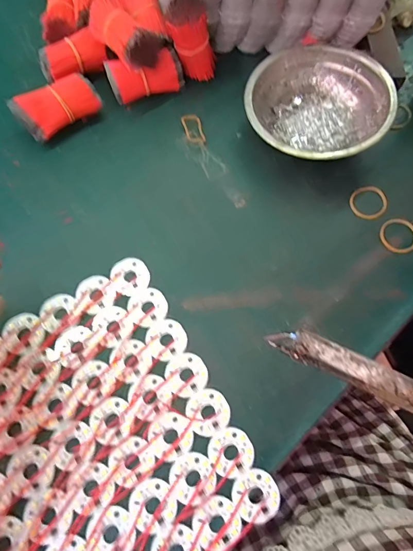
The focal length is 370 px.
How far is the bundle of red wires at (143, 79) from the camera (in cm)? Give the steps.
Endpoints: (110, 84), (180, 66)
True span: about 7.2 cm
Apparent span = sqrt((180 - 110)^2 + (84 - 66)^2) = 72 px
Distance = focal length * true span / apparent span = 370 * 7.2 / 72 = 37.0 cm
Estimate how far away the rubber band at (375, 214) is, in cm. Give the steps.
Endpoints: (348, 203), (388, 203)
True span: about 3.5 cm
Apparent span = 388 - 348 = 40 px
Distance = focal length * true span / apparent span = 370 * 3.5 / 40 = 32.4 cm
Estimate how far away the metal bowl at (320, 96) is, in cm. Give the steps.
Endpoints: (243, 103), (397, 103)
True span: about 14.2 cm
Apparent span = 397 - 243 = 154 px
Distance = focal length * true span / apparent span = 370 * 14.2 / 154 = 34.1 cm
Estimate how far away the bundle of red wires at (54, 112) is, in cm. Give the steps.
Endpoints: (22, 124), (92, 84)
True span: about 7.6 cm
Apparent span = sqrt((92 - 22)^2 + (124 - 84)^2) = 81 px
Distance = focal length * true span / apparent span = 370 * 7.6 / 81 = 34.7 cm
